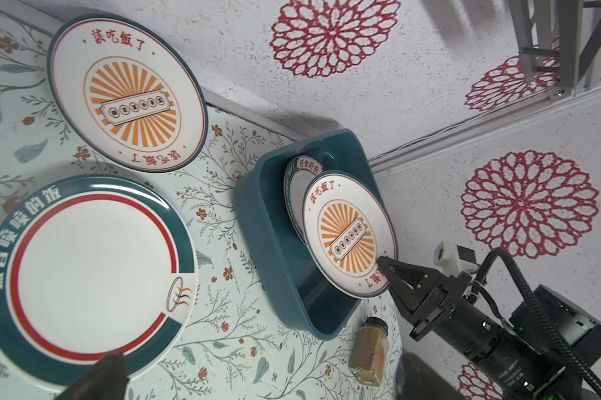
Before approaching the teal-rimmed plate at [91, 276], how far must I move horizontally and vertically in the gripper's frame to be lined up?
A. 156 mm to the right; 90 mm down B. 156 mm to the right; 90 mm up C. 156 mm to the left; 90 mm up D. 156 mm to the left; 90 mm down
D. 156 mm to the left; 90 mm down
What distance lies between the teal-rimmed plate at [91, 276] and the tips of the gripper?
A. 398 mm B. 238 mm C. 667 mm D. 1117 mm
B. 238 mm
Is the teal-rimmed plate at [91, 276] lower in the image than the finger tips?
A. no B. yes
A. no
